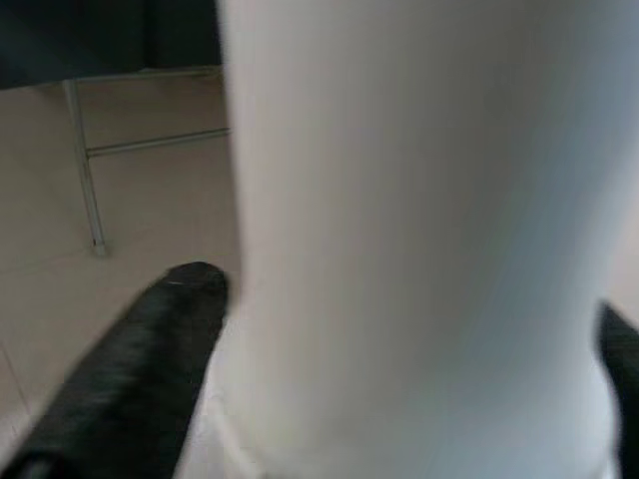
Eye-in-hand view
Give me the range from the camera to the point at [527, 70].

84 mm

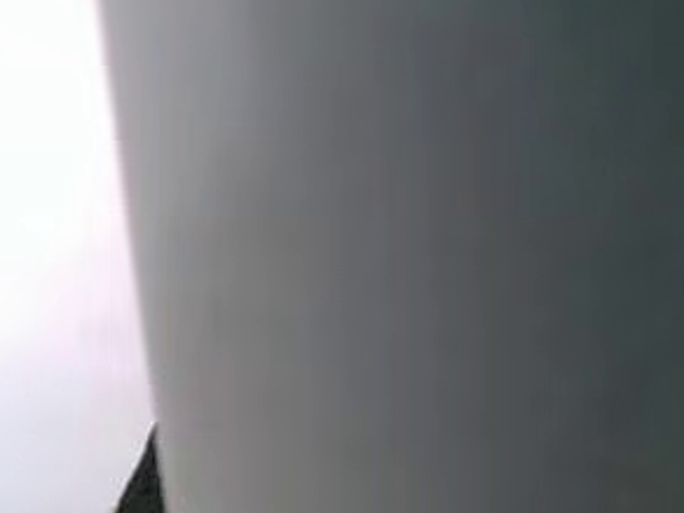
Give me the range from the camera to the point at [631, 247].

43 mm

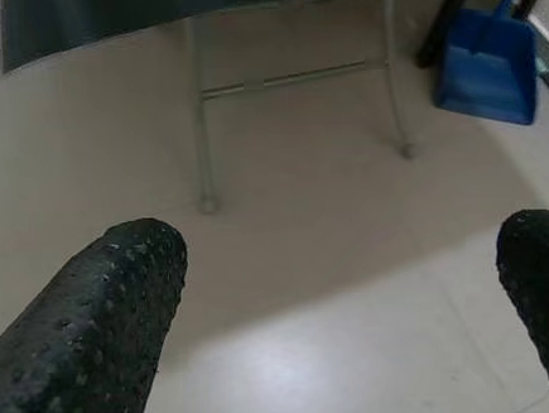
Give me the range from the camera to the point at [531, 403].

869 mm

